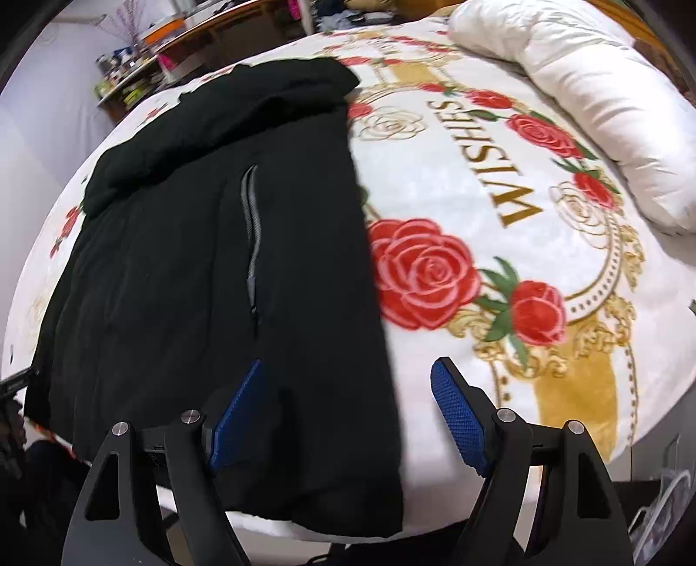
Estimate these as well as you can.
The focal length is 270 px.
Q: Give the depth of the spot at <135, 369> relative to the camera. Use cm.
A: 15.5cm.
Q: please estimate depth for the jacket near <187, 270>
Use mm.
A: 187mm.
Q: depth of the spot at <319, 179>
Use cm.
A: 20.3cm.
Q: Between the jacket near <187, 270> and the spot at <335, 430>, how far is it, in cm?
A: 16.3cm.
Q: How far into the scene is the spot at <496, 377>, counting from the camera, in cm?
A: 14.2cm.
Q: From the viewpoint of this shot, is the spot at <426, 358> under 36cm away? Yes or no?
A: Yes.
